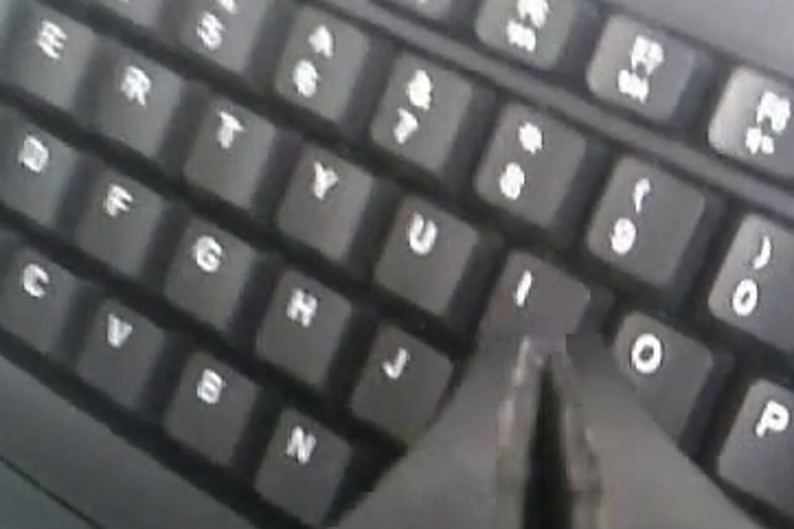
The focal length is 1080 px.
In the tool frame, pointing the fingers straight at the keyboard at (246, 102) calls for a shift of 0.05 m to the left and 0.02 m up.
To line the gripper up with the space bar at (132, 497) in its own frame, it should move 0.07 m to the left and 0.04 m down.
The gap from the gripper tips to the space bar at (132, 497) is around 0.09 m.
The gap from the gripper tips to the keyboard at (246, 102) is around 0.09 m.
